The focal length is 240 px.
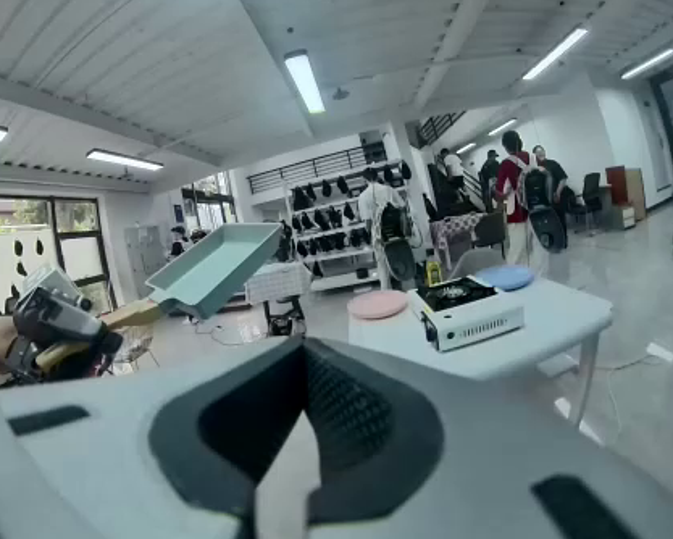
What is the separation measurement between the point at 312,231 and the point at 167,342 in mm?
2901

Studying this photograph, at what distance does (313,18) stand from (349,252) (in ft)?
10.26

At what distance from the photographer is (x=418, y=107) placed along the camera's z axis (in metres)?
3.58

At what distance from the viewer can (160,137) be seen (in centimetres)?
263.4

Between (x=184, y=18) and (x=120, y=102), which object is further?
(x=120, y=102)

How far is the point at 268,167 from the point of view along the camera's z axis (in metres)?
5.94

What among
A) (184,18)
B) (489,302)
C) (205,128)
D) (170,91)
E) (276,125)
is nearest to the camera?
(489,302)

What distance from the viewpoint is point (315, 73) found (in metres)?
2.31

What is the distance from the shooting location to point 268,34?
1499 millimetres

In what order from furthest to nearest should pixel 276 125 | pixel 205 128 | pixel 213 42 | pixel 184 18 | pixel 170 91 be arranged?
pixel 276 125
pixel 205 128
pixel 170 91
pixel 213 42
pixel 184 18

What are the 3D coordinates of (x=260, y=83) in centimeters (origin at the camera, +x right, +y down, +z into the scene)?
(-86.0, -212.7, 221.8)

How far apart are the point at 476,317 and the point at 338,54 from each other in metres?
2.84

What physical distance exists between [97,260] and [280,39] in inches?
195.95

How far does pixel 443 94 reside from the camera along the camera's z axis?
11.600 ft

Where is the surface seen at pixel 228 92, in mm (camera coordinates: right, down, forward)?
(-1260, -2038, 2219)

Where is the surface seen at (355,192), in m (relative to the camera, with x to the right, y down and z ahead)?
(0.325, -1.227, 3.810)

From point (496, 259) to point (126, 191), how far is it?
6.03 metres

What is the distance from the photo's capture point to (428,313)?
0.73 metres

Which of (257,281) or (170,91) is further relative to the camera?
(257,281)

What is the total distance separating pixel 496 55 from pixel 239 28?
330.5cm

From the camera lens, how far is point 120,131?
195.7cm

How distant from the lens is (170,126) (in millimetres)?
2514

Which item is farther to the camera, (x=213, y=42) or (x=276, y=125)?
(x=276, y=125)
